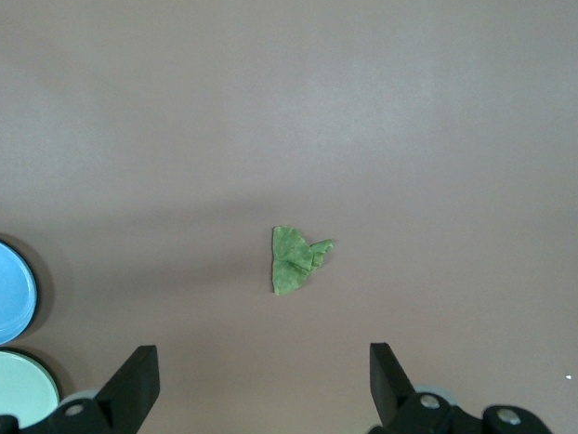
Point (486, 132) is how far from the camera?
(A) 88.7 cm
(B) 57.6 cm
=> B
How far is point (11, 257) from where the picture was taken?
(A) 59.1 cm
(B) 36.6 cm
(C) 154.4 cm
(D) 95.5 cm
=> A
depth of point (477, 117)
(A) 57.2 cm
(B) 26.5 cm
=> A
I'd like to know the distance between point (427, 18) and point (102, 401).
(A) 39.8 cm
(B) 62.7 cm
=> B
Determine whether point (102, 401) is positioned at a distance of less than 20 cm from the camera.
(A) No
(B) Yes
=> B
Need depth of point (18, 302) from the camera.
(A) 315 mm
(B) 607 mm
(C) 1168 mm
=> B
